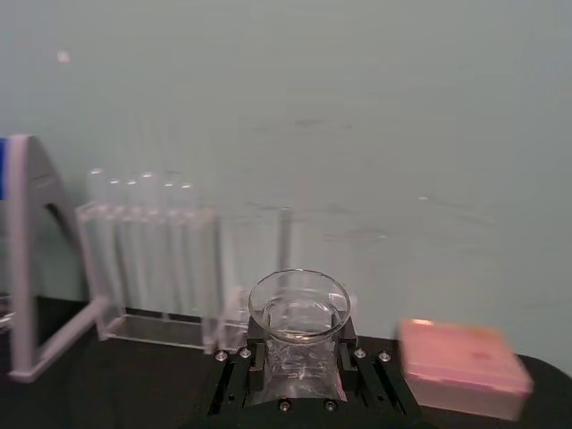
Seen from the camera, the surface at (136, 288) lies at a depth of 52 cm.
The 3D distance between the surface at (113, 180) and the surface at (136, 288) comes to 19 cm.
The vector from the surface at (442, 268) to the surface at (253, 165) has a length of 26 cm.
The z-distance from the camera to the surface at (253, 165) is 43 cm.
The surface at (470, 267) lies at roughly 42 cm from the camera.
The camera is separated from the surface at (247, 39) by 38 cm.
The range from the camera to the surface at (113, 180) is 41 cm.
